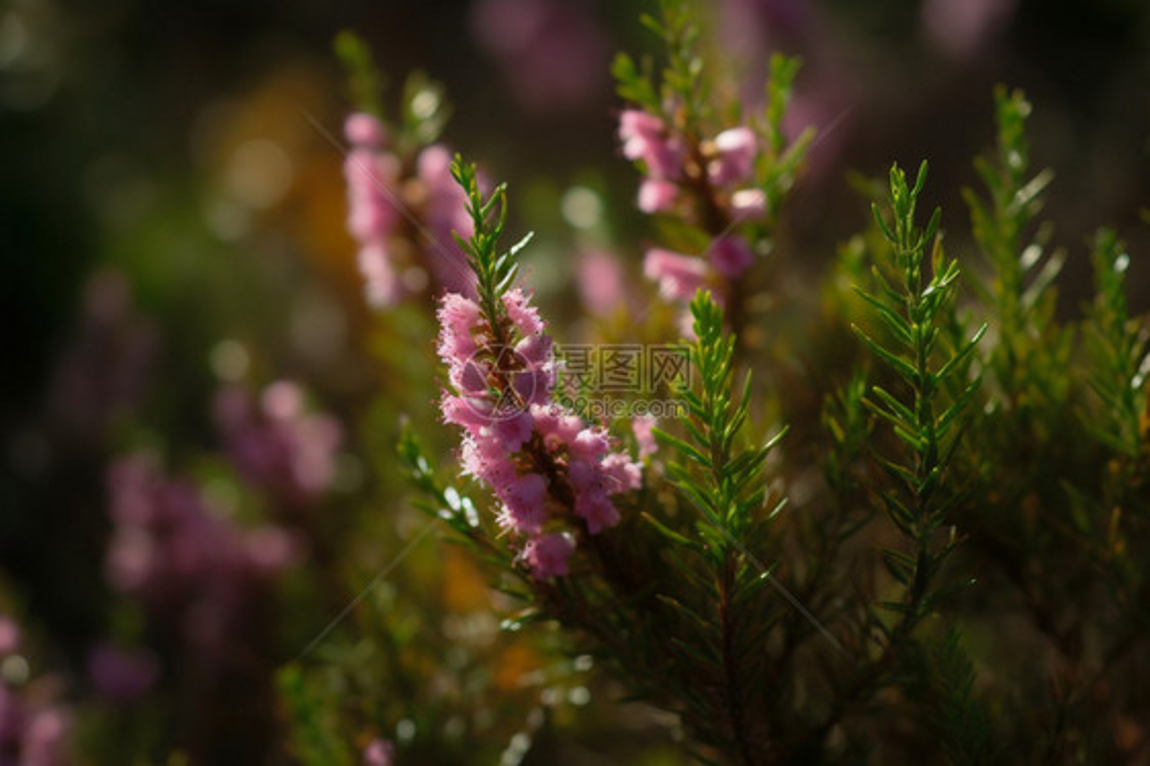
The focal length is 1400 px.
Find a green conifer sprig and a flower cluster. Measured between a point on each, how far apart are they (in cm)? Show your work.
Green conifer sprig: at (925, 392), depth ~ 17.7 cm
Flower cluster: at (526, 431), depth ~ 17.8 cm
Difference in the image plane ~ 5.1 cm
Depth difference = 17.8 - 17.7 = 0.1 cm
Distance = sqrt(difference in the image plane**2 + depth difference**2) = sqrt(5.1**2 + 0.1**2) = 5.1 cm
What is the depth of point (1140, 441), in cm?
20.5
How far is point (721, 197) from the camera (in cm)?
22.4
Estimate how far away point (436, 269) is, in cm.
24.8
